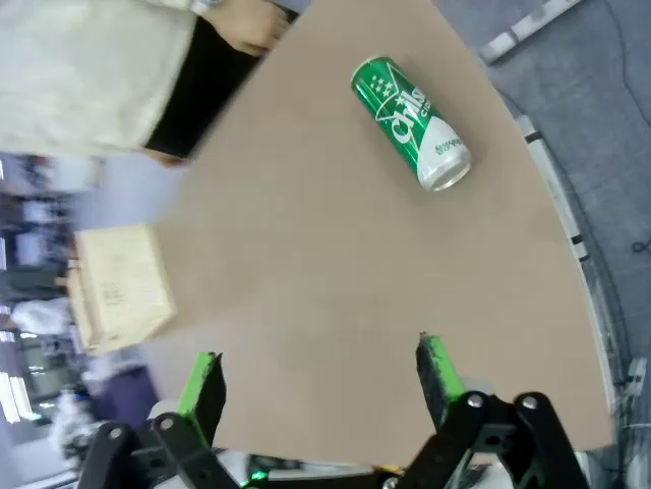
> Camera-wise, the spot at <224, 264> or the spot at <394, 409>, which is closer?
the spot at <394, 409>
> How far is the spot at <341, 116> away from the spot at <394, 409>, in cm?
35.7 centimeters
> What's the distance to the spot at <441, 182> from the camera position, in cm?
31.0 centimeters
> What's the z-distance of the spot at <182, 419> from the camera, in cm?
9.5 centimeters
